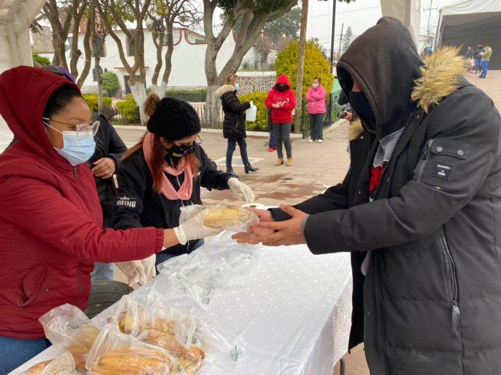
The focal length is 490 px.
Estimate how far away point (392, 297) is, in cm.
99.9
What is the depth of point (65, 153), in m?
1.189
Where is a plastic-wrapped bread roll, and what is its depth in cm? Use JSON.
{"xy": [222, 216], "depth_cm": 129.2}
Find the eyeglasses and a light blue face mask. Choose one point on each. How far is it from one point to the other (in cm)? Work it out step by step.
Eyeglasses: pixel (78, 128), depth ≈ 121.9 cm
Light blue face mask: pixel (76, 147), depth ≈ 120.3 cm
Difference across the image ≈ 4.8 cm
Depth difference = 121.9 - 120.3 = 1.6 cm
Distance = √(difference across the image² + depth difference²) = √(4.8² + 1.6²) = 5.1 cm
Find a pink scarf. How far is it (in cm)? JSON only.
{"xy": [171, 171], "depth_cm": 158.4}
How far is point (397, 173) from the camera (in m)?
0.990
